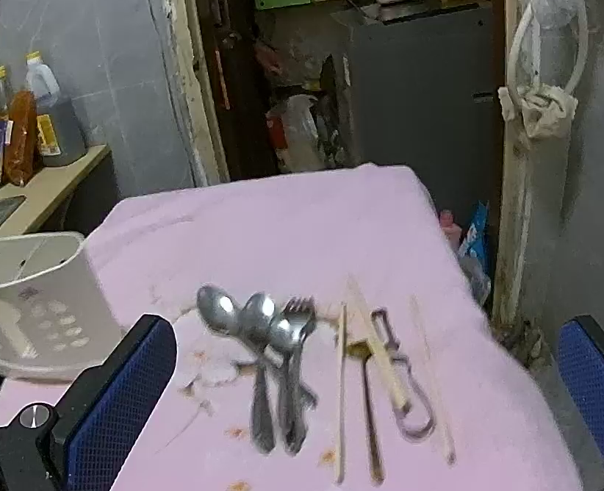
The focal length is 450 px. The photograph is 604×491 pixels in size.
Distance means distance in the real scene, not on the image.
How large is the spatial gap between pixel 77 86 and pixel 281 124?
1.039m

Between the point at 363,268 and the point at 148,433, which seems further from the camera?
the point at 363,268

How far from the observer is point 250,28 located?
165.4cm

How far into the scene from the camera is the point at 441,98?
1247 millimetres

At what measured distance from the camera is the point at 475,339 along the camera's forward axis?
0.365 m

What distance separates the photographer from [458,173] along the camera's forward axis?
1390 mm

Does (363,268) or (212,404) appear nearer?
(212,404)

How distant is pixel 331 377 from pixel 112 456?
0.291 meters

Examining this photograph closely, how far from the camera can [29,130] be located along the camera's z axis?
0.817m

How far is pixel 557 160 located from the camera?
0.920m

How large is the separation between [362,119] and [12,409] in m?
1.172

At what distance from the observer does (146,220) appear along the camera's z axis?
1.980ft

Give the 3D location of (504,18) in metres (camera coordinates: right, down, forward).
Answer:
(0.430, -0.486, 0.816)

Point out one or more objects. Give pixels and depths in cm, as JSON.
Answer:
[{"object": "metal peeler", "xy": [404, 378], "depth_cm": 34.4}, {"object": "fork", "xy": [302, 318], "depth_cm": 40.8}]

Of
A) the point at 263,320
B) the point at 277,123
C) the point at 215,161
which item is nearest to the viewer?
the point at 263,320

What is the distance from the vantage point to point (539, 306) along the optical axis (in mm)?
1172

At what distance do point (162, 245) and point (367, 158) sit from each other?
940 millimetres

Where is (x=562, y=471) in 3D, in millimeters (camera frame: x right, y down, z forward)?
(169, 162, 244)
